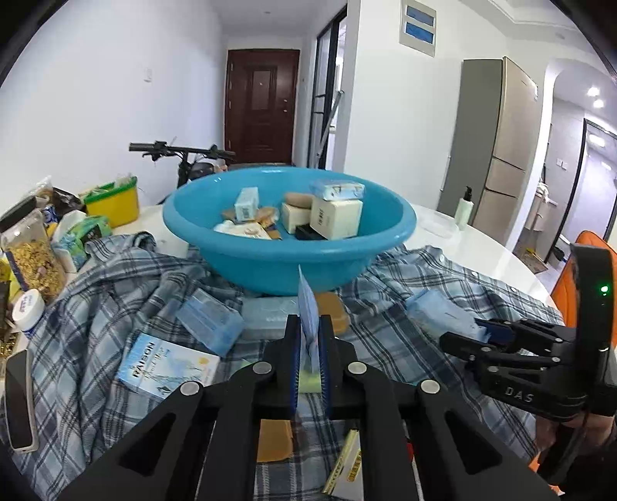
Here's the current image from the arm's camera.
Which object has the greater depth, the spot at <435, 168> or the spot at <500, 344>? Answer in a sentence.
That would be the spot at <435, 168>.
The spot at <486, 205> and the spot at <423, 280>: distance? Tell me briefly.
roughly 64.0 inches
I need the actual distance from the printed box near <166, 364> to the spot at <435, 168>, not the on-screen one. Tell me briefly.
Around 83.4 inches.
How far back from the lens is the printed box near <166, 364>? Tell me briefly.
6.4 inches.
